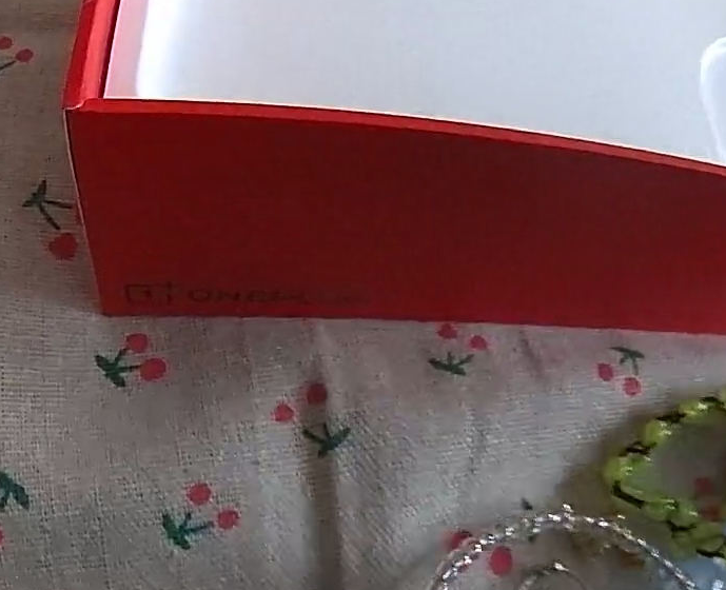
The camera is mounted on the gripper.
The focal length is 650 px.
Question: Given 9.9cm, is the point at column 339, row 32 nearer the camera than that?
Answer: no

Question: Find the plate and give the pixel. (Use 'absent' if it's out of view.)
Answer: absent

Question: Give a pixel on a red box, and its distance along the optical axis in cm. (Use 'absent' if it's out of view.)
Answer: column 524, row 234, 11.5cm

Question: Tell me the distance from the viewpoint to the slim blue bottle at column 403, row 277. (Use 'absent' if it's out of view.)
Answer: absent

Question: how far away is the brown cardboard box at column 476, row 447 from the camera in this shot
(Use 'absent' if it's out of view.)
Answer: absent

